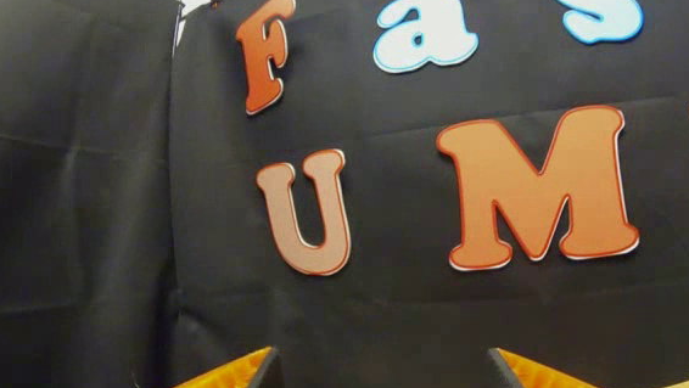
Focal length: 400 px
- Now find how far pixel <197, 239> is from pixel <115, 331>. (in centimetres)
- 41.0 cm
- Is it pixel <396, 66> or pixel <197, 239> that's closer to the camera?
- Pixel <396, 66>
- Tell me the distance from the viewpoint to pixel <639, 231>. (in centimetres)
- 57.6 cm
